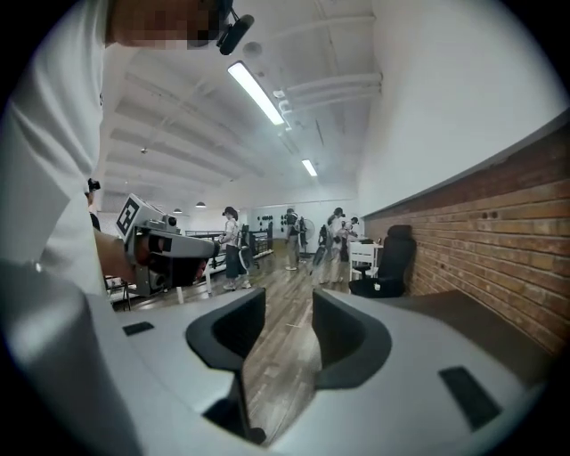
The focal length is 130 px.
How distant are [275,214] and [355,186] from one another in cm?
325.6

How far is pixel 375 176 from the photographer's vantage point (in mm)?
2135

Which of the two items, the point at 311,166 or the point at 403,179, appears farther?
the point at 311,166

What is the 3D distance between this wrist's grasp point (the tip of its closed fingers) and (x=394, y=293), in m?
1.663

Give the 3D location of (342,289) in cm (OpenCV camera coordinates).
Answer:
(98.3, 123.4, 227.0)

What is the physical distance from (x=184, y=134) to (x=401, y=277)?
484.7cm

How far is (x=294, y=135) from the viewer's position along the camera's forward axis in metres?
2.222

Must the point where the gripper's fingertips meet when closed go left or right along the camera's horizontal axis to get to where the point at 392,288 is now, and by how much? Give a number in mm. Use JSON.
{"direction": "right", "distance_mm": 1108}

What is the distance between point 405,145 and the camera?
35.80 inches

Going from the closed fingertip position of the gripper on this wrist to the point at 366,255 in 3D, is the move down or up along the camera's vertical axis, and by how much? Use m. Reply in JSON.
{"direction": "down", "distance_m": 0.429}

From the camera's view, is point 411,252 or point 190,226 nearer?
point 411,252

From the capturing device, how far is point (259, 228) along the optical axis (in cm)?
539.1

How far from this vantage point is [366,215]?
11.756 feet

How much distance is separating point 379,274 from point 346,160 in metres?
3.508

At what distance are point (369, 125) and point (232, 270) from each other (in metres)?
3.747

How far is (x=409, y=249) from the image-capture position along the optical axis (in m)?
1.137

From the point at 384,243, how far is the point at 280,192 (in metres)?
4.385

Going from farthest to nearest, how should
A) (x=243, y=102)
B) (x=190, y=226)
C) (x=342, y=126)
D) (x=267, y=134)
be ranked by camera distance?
(x=190, y=226), (x=267, y=134), (x=342, y=126), (x=243, y=102)

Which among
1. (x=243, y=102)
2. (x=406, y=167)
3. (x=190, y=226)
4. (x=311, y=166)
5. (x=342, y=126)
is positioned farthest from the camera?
(x=190, y=226)

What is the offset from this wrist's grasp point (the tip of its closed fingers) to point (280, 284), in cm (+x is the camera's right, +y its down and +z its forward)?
(-17.6, 121.7, 251.5)

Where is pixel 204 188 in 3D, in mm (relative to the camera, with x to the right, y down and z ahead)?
(-3607, -1468, 5020)

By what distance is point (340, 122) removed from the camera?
85.42 inches

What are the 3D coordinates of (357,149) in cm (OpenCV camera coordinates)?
(175.8, -192.2, 301.8)

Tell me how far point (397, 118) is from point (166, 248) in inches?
71.07

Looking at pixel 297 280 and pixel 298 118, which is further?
pixel 297 280

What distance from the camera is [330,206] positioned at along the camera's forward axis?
4910 mm

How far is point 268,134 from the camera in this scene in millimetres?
2929
